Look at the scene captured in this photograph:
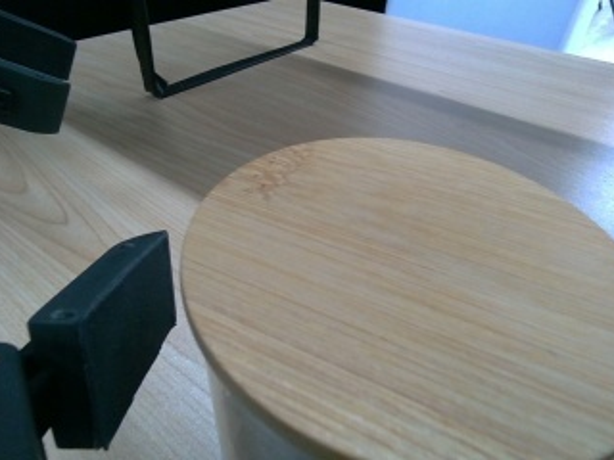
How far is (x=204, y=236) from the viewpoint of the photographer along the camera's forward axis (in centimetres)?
6.3

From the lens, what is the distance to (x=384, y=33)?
0.477 m

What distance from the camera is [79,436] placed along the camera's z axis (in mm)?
68

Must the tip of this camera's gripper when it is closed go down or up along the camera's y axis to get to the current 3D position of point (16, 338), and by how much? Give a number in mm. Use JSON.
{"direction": "down", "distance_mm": 31}

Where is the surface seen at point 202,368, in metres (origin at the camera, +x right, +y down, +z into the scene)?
(-0.035, 0.046, 0.139)

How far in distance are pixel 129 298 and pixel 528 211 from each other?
0.073 metres

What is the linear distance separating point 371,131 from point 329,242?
0.235 meters

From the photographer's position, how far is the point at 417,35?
47.9cm

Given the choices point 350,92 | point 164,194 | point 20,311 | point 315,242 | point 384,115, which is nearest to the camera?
point 315,242

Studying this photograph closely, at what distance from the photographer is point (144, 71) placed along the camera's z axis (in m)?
0.292

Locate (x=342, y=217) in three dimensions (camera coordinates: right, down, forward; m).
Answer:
(0.006, -0.002, 0.067)

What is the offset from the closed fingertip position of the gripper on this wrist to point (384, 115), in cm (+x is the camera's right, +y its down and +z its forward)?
(4.9, -8.9, 19.0)

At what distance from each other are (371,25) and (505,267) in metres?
0.505

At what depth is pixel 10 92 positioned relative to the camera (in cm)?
15.7

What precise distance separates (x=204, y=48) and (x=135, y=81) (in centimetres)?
10.1

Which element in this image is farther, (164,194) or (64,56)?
(64,56)

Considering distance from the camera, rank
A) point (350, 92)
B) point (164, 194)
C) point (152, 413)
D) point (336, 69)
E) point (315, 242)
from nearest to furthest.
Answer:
point (315, 242) < point (152, 413) < point (164, 194) < point (350, 92) < point (336, 69)

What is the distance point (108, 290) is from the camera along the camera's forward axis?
71mm

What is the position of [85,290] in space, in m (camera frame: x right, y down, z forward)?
(-0.038, 0.010, 0.071)

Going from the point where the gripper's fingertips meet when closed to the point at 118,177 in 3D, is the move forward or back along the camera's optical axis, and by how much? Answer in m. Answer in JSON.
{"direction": "forward", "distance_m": 0.111}

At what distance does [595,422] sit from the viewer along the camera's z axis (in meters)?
0.043

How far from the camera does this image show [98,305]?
0.068 metres

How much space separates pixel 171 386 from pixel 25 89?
0.126m

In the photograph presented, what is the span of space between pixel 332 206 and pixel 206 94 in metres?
0.279

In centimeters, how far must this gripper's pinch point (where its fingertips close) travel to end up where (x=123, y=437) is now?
8.1

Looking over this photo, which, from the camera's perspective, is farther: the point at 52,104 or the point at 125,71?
the point at 125,71
